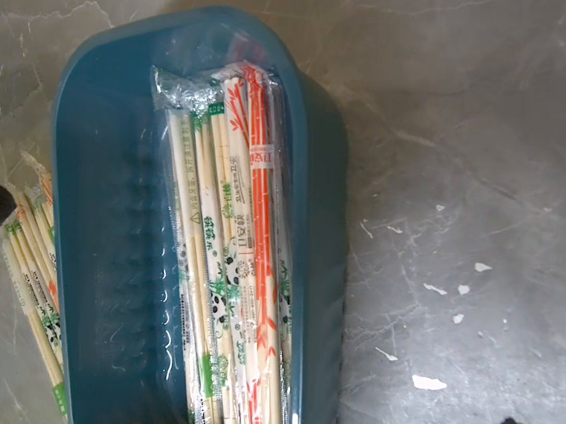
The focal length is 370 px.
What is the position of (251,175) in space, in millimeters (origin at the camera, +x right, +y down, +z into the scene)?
(-16, -18, 207)

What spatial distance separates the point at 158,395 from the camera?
256 millimetres

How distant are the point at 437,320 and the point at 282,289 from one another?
82mm

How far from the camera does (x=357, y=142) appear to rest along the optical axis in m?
0.189

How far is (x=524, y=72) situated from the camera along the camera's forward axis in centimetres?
14.9

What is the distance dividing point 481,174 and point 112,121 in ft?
0.677

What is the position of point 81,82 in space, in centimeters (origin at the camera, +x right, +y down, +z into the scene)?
(-10.7, -6.5, 21.1)

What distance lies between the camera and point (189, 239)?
0.232 meters

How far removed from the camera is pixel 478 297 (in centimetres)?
16.1

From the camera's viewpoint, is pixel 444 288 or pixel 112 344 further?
pixel 112 344

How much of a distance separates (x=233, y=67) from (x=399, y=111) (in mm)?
87

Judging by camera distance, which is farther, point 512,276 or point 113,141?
point 113,141

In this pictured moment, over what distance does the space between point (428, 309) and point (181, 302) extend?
160 millimetres

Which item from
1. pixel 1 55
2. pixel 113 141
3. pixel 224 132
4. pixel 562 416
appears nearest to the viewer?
pixel 562 416

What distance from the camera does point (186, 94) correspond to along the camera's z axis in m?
0.222

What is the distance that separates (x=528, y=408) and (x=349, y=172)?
0.131 m

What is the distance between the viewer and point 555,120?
14.3cm

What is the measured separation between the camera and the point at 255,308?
0.688 feet

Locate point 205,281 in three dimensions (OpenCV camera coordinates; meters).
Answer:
(-0.046, 0.040, 0.229)

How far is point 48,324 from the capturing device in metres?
0.354

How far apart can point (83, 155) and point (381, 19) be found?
17.4cm

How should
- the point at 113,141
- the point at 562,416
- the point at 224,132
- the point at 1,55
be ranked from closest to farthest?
the point at 562,416 → the point at 224,132 → the point at 113,141 → the point at 1,55

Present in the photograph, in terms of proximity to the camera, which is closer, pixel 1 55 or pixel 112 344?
pixel 112 344
